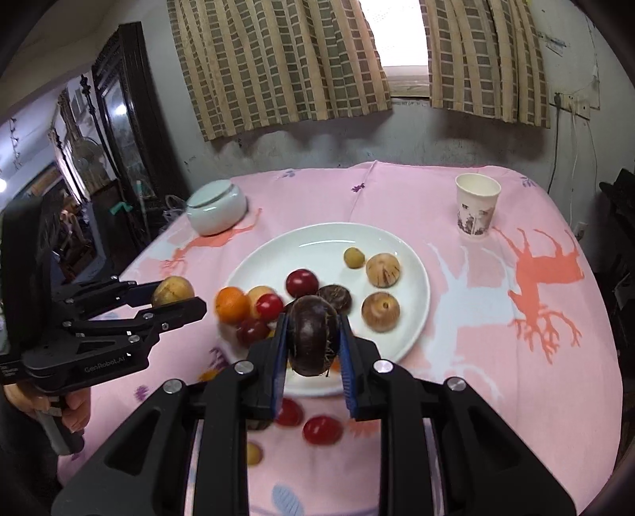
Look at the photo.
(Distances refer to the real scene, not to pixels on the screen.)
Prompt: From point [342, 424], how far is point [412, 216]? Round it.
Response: around 33 centimeters

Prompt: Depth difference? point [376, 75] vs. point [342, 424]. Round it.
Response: around 49 centimeters

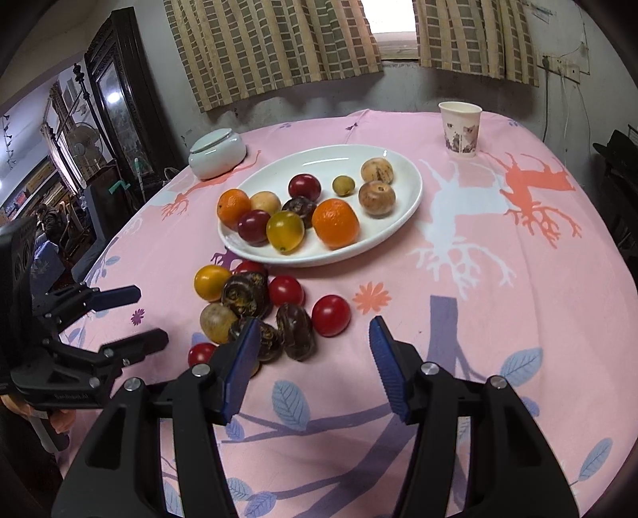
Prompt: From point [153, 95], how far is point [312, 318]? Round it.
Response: around 167 centimeters

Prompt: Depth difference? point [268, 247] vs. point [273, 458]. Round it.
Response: around 14 centimeters

